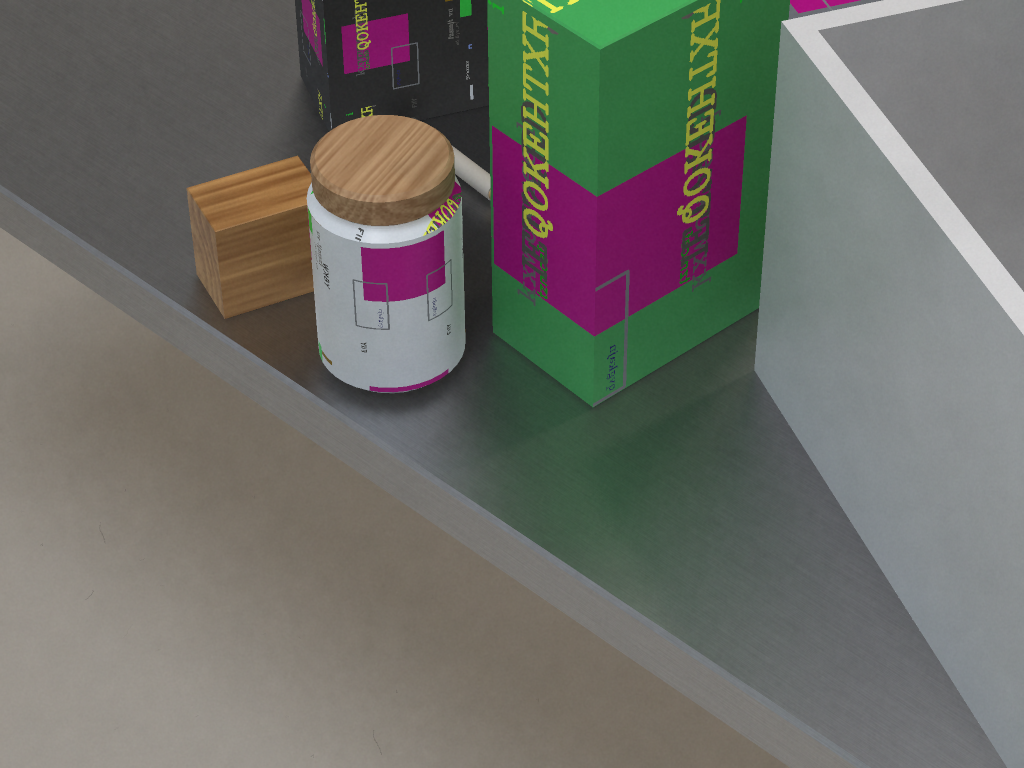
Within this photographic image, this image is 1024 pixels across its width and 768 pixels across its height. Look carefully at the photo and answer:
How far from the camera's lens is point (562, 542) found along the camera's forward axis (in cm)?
93.9

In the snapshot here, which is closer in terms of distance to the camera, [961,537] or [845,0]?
[961,537]

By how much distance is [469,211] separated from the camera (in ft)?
3.585

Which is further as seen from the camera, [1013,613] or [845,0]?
[845,0]

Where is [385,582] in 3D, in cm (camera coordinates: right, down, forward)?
(-9.2, 14.4, 178.6)

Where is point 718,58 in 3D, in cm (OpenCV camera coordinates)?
(7.8, -12.3, 93.0)

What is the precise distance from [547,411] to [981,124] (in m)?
0.205

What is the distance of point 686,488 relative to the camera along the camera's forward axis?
3.153 ft

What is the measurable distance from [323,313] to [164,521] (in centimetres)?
87.8

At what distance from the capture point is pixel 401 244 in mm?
945

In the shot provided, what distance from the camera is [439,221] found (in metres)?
0.952

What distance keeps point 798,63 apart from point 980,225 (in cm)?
13.7

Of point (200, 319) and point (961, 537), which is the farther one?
point (200, 319)

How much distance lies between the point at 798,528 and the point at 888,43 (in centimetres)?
18.7

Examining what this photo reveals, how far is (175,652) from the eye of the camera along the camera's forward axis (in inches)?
68.39

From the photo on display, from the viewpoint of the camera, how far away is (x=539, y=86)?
0.920 metres

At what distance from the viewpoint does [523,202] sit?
96.6 cm

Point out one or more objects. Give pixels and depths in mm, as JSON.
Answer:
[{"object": "jar", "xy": [387, 253], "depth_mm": 947}]
